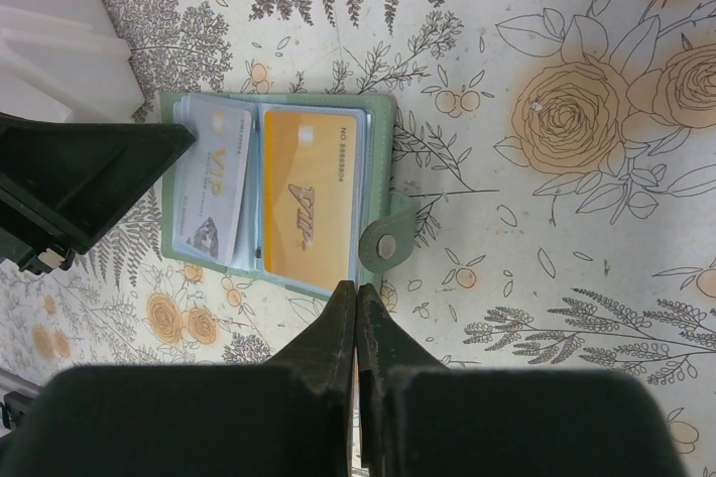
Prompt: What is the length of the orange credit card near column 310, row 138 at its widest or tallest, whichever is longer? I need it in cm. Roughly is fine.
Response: Around 9 cm

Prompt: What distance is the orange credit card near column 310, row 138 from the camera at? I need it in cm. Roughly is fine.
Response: Around 21 cm

